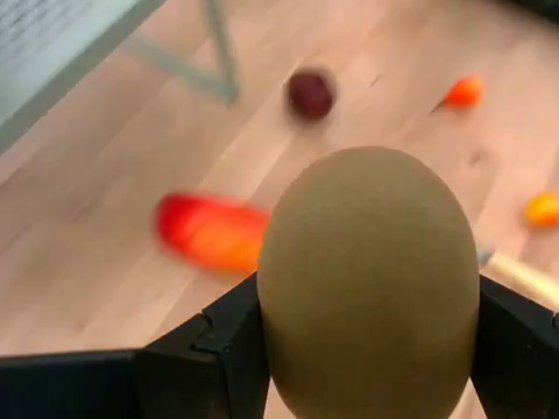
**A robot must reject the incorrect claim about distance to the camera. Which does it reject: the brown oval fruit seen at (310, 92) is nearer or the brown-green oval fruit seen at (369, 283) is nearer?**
the brown oval fruit is nearer

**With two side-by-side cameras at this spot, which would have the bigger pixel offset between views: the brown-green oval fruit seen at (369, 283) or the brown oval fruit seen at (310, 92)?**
the brown-green oval fruit

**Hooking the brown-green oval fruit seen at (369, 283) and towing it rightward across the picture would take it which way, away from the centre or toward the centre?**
away from the centre

